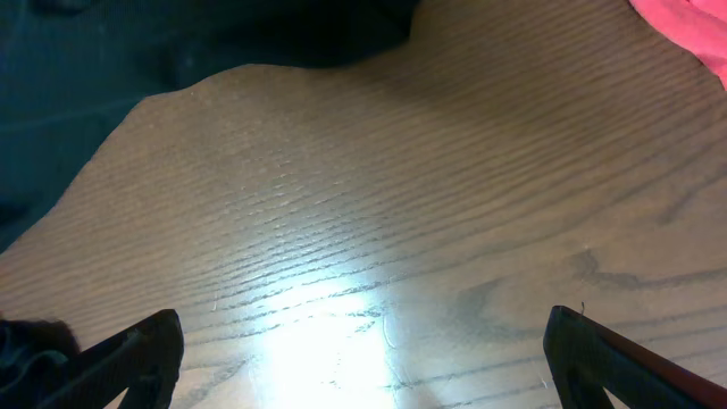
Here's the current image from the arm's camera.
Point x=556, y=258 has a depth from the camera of 217 mm.
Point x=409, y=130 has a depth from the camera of 206 mm.
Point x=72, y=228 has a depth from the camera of 215 mm.
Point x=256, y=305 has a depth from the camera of 222 mm.
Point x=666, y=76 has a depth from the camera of 200 mm.
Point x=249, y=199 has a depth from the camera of 212 mm.
